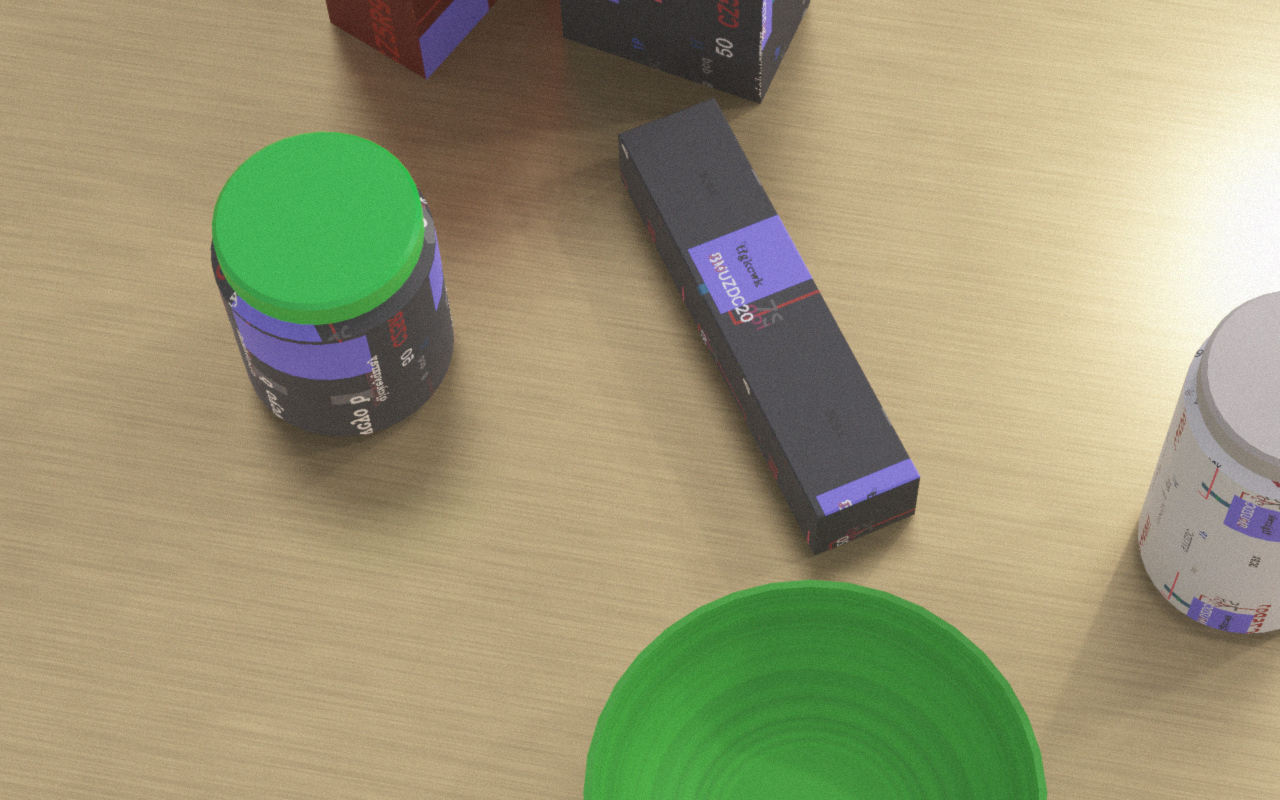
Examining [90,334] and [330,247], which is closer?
[330,247]

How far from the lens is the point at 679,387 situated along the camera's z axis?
43.02 inches

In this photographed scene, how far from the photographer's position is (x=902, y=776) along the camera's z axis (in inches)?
39.55

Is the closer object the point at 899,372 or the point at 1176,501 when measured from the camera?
the point at 1176,501

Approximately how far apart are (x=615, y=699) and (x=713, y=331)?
178mm

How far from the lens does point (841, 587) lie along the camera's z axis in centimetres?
99.2

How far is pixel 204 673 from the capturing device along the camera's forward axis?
103.9cm

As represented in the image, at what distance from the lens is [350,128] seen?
1.159 metres

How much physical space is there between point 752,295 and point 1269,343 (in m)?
0.229

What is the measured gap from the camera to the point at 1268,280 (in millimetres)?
1109

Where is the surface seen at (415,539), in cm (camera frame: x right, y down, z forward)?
(-9.2, 5.7, 106.3)

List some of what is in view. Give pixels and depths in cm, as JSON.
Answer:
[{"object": "box", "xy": [767, 327], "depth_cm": 106.3}]

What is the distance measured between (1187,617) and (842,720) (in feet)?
0.481

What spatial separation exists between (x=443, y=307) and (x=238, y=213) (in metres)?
0.097

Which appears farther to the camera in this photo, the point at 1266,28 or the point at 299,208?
the point at 1266,28

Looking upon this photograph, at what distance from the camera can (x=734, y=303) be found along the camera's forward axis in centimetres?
106.9

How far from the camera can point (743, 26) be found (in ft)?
3.647

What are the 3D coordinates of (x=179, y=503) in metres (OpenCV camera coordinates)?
(-0.190, 0.043, 1.074)
